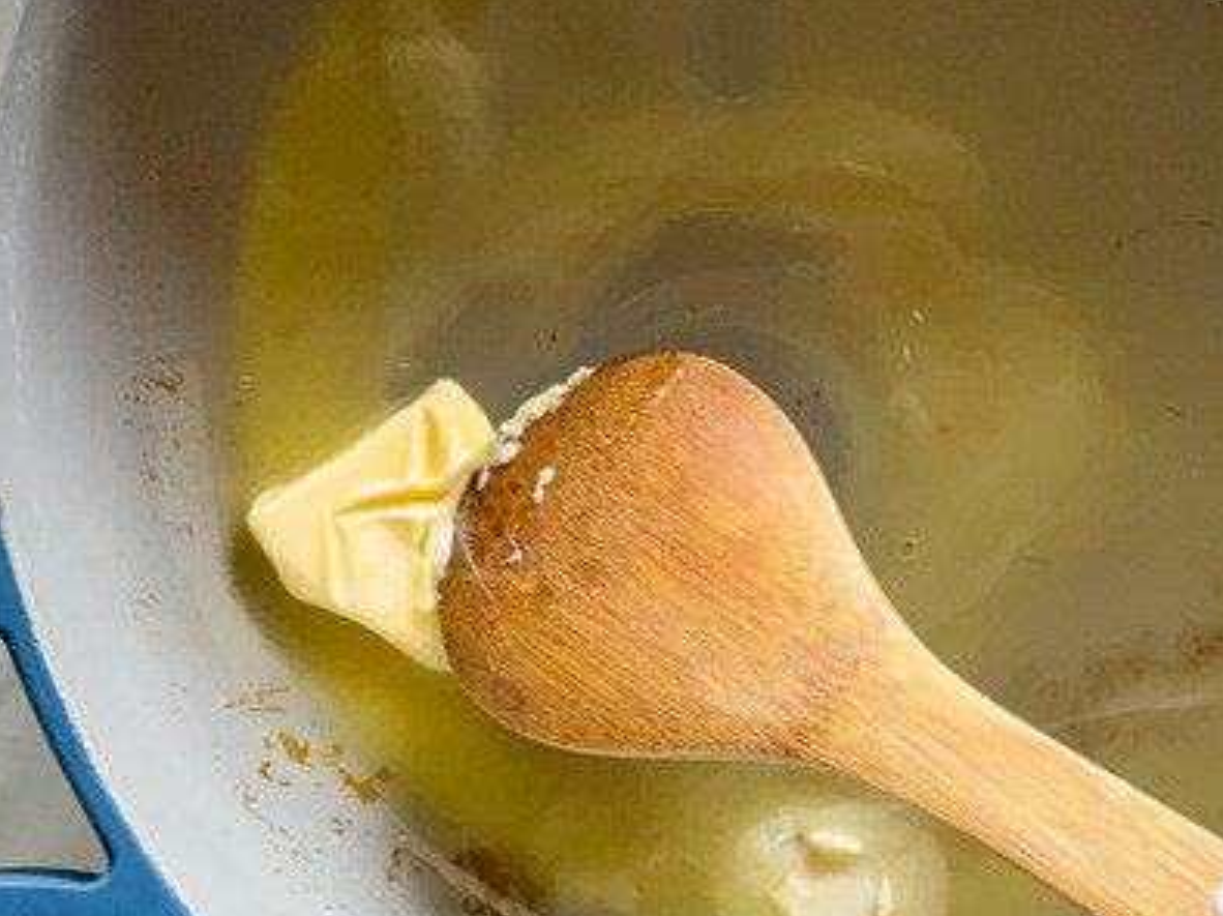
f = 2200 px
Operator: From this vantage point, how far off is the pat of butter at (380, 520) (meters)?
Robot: The depth is 0.326 m.
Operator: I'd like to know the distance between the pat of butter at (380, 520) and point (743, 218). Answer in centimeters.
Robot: It comes to 7.7 cm.
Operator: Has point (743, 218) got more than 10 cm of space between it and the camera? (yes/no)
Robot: Yes.
